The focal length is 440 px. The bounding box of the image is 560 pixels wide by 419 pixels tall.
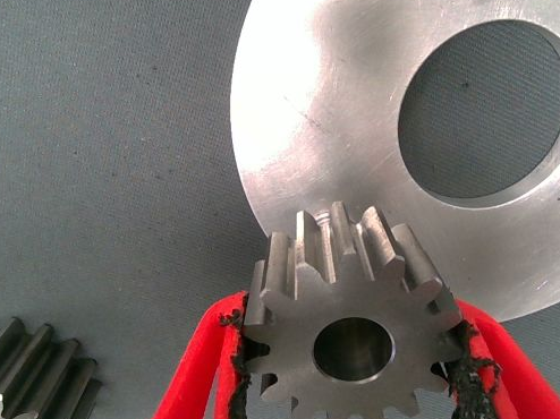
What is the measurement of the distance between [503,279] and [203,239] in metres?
0.095

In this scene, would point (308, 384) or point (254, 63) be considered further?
point (254, 63)

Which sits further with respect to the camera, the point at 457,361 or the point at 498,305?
the point at 498,305

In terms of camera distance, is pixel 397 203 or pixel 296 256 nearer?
pixel 296 256

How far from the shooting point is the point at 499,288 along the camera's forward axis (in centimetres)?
13.8

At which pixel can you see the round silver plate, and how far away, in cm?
[330, 77], 11.1 cm

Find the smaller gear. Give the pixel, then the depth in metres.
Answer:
(351, 344), 0.088 metres

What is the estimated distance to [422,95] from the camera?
0.392ft

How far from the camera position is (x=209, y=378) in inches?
2.95

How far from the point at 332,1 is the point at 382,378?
84mm

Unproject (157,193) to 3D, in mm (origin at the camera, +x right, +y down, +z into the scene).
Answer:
(-36, -5, 131)

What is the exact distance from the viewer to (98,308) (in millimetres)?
147

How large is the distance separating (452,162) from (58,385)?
0.139m

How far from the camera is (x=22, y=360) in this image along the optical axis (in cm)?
13.5

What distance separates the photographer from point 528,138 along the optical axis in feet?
0.410

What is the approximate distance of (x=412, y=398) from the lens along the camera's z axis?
0.280 feet

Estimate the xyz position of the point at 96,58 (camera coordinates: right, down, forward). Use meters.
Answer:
(-0.047, -0.039, 0.116)

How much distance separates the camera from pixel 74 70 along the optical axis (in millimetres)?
117

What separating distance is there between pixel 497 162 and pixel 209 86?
0.086 m
